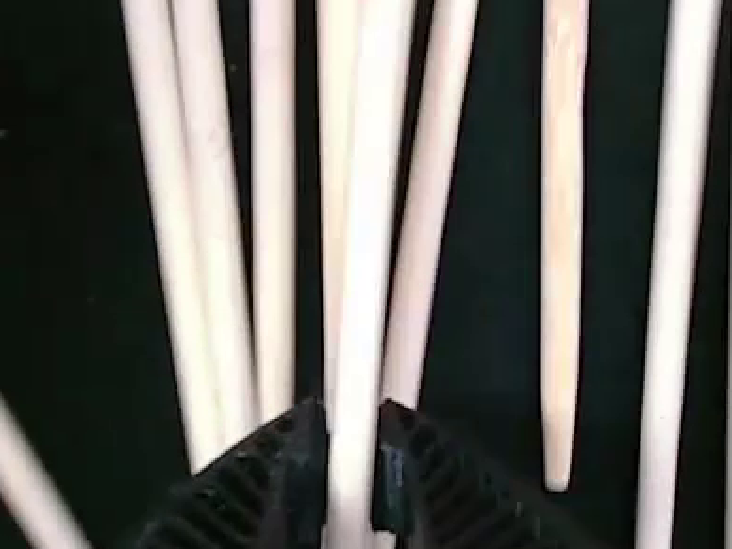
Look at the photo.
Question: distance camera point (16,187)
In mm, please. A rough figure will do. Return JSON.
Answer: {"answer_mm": 123}

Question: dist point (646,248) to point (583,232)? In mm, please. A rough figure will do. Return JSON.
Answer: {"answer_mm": 10}

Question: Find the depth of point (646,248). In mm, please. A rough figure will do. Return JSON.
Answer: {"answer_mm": 126}

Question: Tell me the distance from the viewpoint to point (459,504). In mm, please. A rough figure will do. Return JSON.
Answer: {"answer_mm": 106}

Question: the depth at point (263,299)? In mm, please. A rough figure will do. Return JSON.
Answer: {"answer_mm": 128}

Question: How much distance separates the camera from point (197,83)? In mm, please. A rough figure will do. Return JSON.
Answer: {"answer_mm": 119}

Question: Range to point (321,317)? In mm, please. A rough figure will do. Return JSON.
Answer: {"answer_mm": 130}

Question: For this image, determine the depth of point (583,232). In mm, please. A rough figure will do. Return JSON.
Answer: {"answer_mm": 126}

